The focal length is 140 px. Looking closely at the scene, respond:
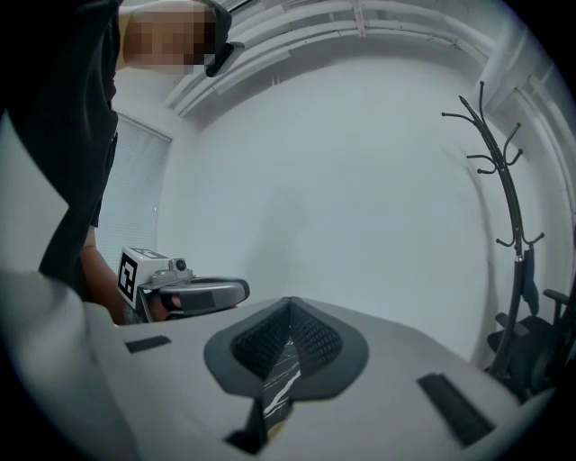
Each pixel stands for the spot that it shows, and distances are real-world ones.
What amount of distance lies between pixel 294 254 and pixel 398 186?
64.3 cm

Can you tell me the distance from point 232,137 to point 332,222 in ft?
3.754

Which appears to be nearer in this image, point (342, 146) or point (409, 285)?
point (409, 285)

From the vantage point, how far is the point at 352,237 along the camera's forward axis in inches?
24.81

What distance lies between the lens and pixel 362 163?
2.060 feet

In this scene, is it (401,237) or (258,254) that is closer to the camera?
(401,237)

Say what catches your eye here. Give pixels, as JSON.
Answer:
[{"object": "black coat stand", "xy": [515, 221]}]

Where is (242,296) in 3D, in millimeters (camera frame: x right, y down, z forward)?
(-54, 75, 141)

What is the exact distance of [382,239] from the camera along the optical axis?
57.3 cm

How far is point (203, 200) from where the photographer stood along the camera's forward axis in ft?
3.574

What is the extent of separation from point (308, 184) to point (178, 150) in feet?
4.930

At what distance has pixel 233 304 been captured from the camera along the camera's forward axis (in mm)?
133

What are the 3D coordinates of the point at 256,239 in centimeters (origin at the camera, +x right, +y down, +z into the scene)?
(-20.5, 5.2, 82.4)

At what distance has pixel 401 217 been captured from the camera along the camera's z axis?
0.542 meters

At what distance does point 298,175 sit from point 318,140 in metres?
0.254

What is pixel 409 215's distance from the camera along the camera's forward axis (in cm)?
52.8

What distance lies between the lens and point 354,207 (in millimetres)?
635

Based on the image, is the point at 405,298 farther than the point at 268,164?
No
